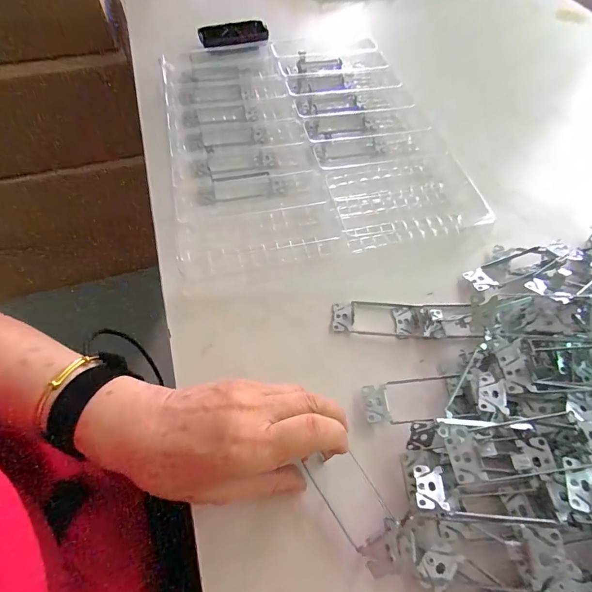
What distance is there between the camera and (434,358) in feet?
1.134

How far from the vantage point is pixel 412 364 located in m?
0.345

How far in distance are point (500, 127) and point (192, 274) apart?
453mm

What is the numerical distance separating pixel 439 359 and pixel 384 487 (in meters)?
0.124

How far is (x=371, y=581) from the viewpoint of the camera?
0.256 meters

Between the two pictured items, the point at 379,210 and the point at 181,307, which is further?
the point at 379,210

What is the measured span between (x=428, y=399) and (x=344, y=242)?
184mm

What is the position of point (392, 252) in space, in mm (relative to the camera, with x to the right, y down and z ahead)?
(106, -48, 411)

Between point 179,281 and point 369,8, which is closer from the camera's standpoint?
point 179,281

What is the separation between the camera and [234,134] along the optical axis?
0.501 metres

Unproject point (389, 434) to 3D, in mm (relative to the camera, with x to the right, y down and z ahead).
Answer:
(77, 114, 307)

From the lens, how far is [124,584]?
295mm

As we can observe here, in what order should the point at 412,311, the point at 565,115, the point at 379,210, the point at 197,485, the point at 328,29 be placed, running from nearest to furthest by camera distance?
1. the point at 197,485
2. the point at 412,311
3. the point at 379,210
4. the point at 565,115
5. the point at 328,29

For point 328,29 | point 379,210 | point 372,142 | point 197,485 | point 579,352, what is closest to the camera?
point 197,485

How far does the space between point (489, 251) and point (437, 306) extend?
0.327ft

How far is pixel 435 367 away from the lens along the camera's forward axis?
13.49 inches

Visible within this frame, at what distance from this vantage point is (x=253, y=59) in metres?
0.577

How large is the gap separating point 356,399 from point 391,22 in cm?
78.4

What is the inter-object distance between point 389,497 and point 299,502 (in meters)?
0.069

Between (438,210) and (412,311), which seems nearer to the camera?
(412,311)

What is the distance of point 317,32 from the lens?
75.2cm

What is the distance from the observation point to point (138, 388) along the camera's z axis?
0.854ft

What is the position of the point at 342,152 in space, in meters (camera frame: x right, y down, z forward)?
(0.061, -0.187, 0.487)
